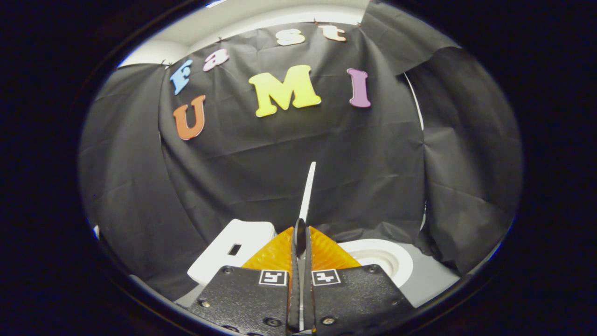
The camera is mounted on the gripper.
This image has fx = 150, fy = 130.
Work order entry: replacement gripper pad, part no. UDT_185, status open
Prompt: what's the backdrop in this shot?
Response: Black fabric curtain

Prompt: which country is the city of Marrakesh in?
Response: Marrakesh is in Morocco.

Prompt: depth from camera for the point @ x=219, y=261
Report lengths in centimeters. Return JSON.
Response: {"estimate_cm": 32.4}

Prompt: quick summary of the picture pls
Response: A fisheye view of a gripper with orange fingers and a thin white stick-like item near its tips, with white objects nearby and colorful letters on a black backdrop.

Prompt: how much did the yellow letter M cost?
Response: The photo can't tell me what the yellow M cost.

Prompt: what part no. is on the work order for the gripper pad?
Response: The part number is UDT_185.

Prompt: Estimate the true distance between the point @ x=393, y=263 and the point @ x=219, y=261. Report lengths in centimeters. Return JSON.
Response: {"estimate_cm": 64.0}

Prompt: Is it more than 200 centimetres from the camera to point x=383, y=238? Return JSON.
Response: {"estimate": false}

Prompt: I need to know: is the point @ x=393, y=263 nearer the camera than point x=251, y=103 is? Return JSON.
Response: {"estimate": true}

